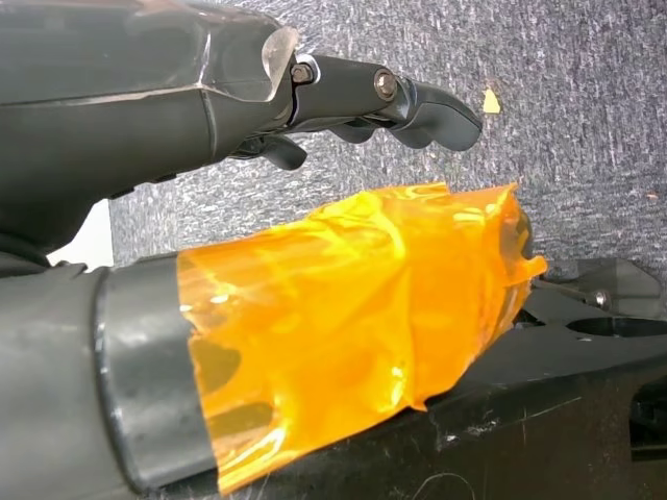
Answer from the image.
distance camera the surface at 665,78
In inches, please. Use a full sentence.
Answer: The surface at 665,78 lies at roughly 15.3 inches from the camera.
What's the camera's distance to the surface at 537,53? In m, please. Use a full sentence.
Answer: The surface at 537,53 has a depth from the camera of 0.449 metres.
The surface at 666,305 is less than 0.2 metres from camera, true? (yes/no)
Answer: no
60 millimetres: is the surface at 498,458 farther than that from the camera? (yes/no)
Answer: yes
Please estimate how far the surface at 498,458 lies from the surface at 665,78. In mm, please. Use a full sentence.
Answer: A straight line from the surface at 498,458 to the surface at 665,78 would be 434 millimetres long.
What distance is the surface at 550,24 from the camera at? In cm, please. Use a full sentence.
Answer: The surface at 550,24 is at a depth of 44.0 centimetres.
